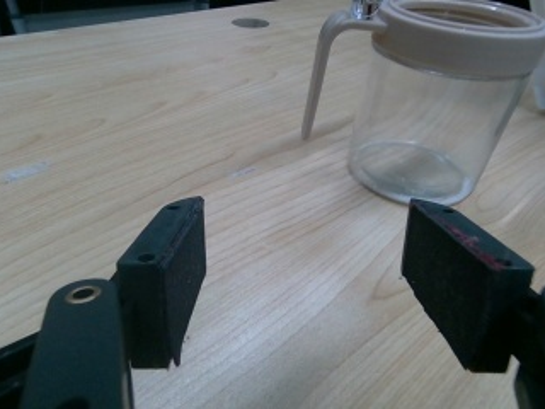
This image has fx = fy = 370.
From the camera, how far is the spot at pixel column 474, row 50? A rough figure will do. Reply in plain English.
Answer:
Around 6 inches.
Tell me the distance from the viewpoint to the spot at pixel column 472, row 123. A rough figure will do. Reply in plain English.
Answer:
Close to 7 inches.
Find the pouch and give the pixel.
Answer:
The camera can't see the pouch from here.
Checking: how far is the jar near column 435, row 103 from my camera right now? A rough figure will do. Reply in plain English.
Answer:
7 inches from the camera.
